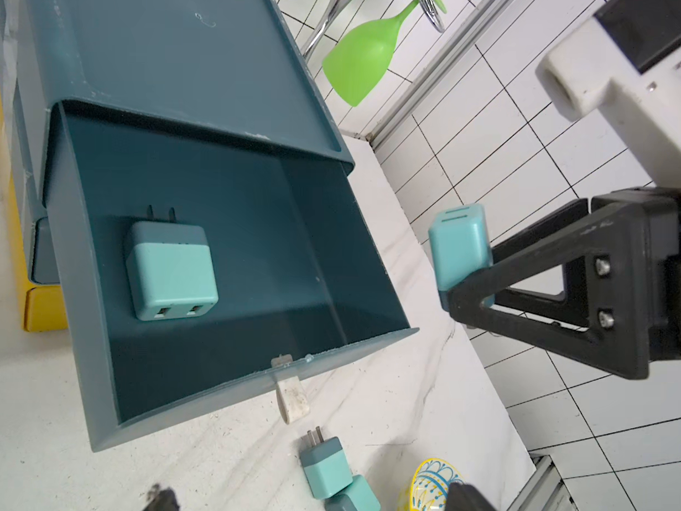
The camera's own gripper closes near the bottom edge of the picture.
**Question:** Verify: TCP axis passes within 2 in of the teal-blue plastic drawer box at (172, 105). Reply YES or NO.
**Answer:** NO

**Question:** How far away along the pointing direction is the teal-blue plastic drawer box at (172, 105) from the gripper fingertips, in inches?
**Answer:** approximately 5.4 in

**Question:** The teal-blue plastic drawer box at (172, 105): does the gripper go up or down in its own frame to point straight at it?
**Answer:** up

